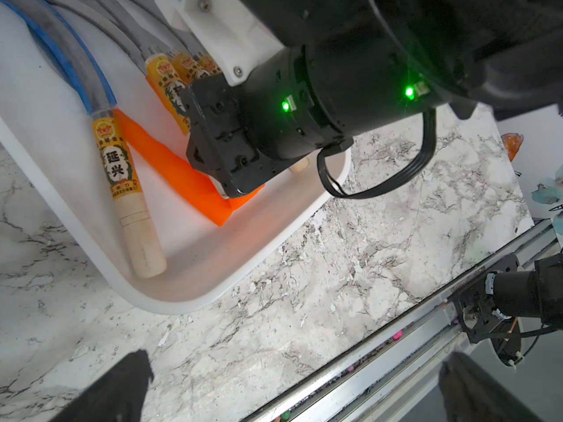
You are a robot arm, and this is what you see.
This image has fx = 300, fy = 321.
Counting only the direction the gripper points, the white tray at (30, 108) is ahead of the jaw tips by 7 inches.
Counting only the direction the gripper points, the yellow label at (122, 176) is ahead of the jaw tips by 6 inches.
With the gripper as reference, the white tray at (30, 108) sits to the left.
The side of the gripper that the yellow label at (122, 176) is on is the left.
